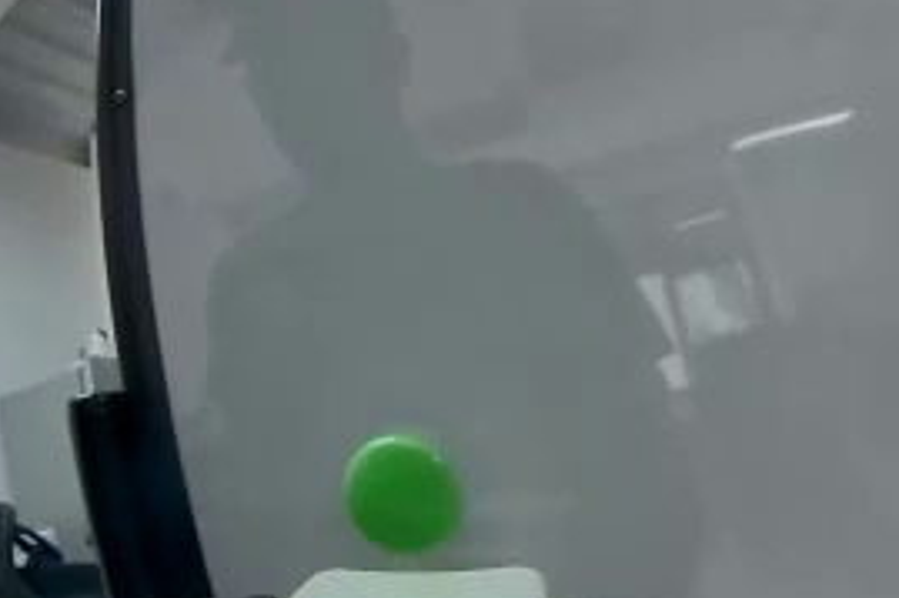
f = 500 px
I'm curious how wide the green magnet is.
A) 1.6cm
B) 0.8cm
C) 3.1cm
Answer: C)
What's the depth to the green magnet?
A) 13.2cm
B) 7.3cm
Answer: A)
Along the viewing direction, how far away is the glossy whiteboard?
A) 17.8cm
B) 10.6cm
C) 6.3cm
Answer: B)
